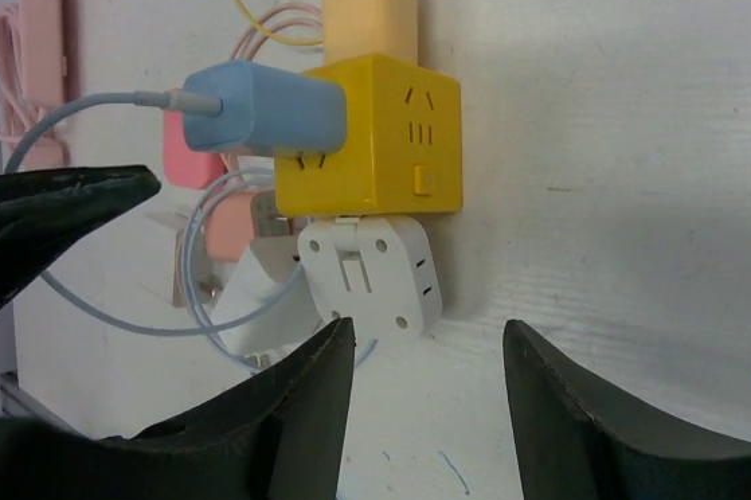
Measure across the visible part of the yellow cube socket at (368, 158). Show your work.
True span ≈ 5.8 cm
Opposite edges: (365, 55), (370, 214)
Span in pixels = √((370 − 365)² + (214 − 55)²) = 159 px
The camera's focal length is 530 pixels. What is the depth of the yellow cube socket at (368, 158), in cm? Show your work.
Depth = focal length × true span ÷ span in pixels = 530 × 5.8 ÷ 159 = 19.3 cm
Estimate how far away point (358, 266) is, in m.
0.231
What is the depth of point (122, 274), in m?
0.453
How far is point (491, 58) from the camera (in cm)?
22.5
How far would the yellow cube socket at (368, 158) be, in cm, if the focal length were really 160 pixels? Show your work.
Depth = focal length × true span ÷ span in pixels = 160 × 5.8 ÷ 159 = 5.8 cm
